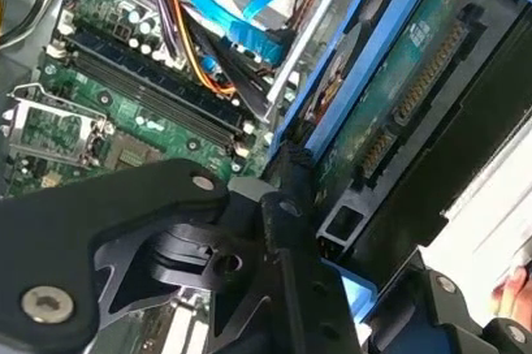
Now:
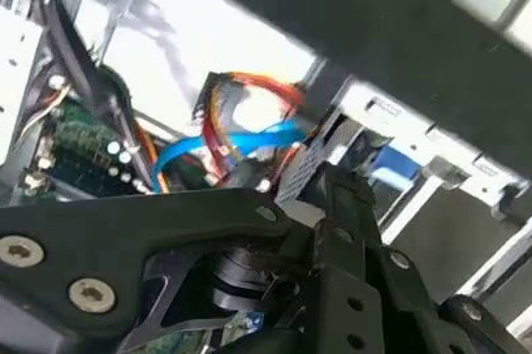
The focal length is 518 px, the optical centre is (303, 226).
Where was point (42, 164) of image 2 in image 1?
[64, 31]
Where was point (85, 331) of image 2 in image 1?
on the gripper
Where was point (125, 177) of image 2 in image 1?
[145, 49]
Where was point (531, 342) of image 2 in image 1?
out of view
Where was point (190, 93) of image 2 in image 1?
out of view
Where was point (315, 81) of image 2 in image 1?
out of view
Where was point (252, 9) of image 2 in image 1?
out of view
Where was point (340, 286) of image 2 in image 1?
on the gripper
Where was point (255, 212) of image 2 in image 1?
on the gripper
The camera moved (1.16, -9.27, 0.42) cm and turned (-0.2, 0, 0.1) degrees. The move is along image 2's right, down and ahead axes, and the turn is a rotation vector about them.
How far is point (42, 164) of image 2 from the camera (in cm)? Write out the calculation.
In image 1: (64, 31)
Lens distortion: small
Without the rotation = (64, 31) rotated by (0.2, 0, -0.1) degrees = (63, 29)
Shift in y = 29 - 164 = -135 px
Pixels from centre = 29 - 226 = -197 px
Depth = (focal length * move down - pixels from centre * move ahead) / shift = (518 * (-9.27) - (-197) * 0.42) / (-135) = (-4801.86 - (-82.74)) / (-135) = -4719.12 / (-135) = 35.0 cm
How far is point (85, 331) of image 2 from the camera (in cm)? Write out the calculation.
In image 1: it moves with the camera, so can't triangulate
Depth by eye: about 6.6 cm
